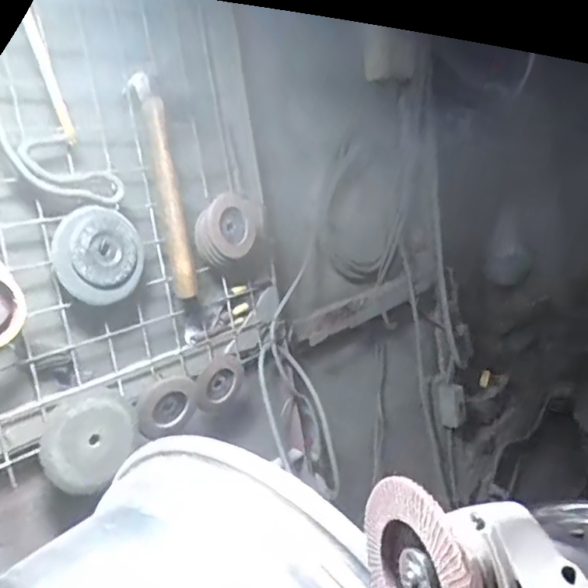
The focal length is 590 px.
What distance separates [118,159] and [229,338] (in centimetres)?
30.3

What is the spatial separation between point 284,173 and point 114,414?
0.649m

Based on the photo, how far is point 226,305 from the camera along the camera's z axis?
88.5cm

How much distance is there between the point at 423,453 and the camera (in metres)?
1.313

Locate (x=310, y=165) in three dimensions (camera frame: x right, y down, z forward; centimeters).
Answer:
(3.3, -25.2, 116.4)

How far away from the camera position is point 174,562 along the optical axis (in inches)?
16.11

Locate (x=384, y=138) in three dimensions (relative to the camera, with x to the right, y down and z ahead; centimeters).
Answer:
(15.6, -26.6, 102.0)

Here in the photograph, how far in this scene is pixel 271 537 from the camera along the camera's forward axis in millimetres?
409

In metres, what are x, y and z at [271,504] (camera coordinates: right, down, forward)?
(-0.016, 0.150, 0.424)

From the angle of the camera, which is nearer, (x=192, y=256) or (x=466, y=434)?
(x=192, y=256)

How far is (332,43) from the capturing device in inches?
39.49

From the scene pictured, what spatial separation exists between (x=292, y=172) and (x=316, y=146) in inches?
4.05

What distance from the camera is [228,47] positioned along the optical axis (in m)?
0.845

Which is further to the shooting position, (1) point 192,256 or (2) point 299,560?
(1) point 192,256

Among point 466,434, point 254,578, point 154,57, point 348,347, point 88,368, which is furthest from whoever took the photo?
point 466,434

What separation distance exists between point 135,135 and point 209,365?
32.8cm

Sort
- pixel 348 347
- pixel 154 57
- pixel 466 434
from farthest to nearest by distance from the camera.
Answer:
pixel 466 434
pixel 348 347
pixel 154 57

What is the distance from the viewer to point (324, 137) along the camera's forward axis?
1093 mm

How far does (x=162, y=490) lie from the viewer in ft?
1.543

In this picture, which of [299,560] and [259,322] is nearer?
[299,560]

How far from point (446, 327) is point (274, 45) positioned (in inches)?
26.29

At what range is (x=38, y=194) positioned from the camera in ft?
2.235
